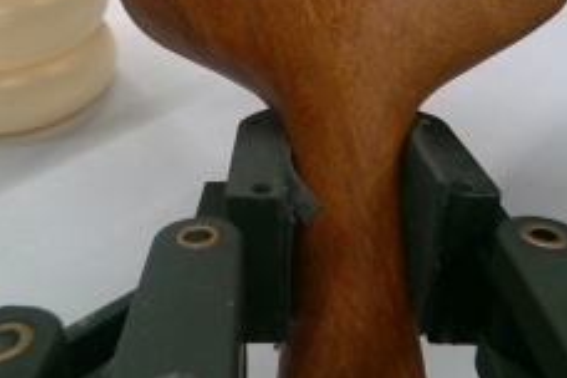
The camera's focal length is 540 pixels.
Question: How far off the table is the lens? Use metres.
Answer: Roughly 0.158 meters.

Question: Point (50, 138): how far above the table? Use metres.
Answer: Roughly 0.000 meters.

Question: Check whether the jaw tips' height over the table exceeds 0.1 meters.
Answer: No.

